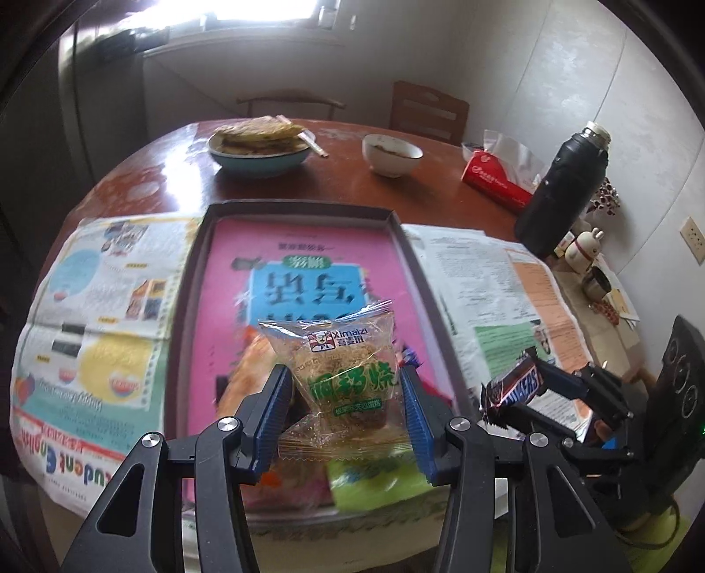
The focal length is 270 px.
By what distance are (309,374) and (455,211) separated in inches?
17.40

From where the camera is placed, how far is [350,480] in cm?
14.8

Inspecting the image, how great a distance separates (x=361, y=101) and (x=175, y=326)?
1340 millimetres

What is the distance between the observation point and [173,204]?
0.316 meters

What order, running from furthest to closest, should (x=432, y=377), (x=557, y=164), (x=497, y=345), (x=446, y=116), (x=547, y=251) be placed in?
(x=446, y=116) > (x=547, y=251) > (x=557, y=164) > (x=497, y=345) > (x=432, y=377)

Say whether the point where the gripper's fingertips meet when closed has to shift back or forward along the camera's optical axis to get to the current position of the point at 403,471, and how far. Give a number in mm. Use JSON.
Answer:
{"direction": "forward", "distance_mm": 19}

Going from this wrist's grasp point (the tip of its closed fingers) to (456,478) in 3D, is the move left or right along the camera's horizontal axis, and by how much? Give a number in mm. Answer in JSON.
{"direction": "right", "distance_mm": 32}

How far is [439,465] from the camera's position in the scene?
6.4 centimetres

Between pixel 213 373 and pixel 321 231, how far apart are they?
0.198 meters

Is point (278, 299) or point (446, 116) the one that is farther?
point (446, 116)

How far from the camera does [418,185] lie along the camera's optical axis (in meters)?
0.476

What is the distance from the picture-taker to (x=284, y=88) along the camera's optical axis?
3.048ft

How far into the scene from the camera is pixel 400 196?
0.430 metres

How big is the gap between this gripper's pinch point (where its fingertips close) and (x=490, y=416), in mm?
90

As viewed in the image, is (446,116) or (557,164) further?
(446,116)

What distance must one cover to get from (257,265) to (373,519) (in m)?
0.253

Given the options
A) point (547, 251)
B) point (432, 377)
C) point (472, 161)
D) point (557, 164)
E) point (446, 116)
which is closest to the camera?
point (432, 377)

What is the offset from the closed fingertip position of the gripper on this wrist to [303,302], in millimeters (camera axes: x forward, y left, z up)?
(119, 40, 35)

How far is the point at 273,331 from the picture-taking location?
0.400 ft

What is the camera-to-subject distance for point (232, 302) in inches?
9.16

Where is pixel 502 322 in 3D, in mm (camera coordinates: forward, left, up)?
(303, -196, -26)

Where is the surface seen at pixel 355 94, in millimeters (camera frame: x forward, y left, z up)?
(1028, -38, 991)

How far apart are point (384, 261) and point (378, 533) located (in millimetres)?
271

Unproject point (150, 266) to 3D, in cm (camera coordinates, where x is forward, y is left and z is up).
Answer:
(24.6, 22.1, 3.9)

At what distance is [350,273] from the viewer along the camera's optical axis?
0.283 metres

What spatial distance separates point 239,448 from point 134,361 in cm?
19.6

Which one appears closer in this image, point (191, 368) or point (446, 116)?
point (191, 368)
